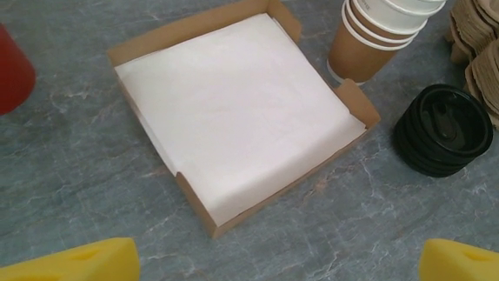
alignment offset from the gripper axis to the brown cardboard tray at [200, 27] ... 9 centimeters to the left / 0 centimeters up
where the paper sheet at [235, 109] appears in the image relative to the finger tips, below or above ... Above
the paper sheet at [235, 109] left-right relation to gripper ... Left
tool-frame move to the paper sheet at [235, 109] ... 5 centimeters to the left / 7 centimeters down / 27 centimeters forward
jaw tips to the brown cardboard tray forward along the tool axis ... 33 centimeters
